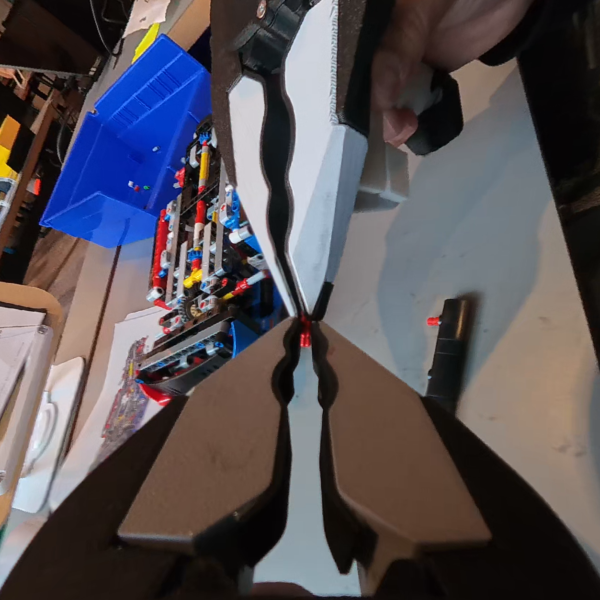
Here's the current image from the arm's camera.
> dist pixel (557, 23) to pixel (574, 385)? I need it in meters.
0.179m
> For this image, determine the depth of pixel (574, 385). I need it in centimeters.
16.5cm
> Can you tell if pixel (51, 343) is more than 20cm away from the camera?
Yes
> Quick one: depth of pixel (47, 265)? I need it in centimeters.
382.9cm
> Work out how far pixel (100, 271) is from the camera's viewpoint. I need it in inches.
27.4in
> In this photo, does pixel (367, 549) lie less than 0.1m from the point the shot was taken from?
Yes
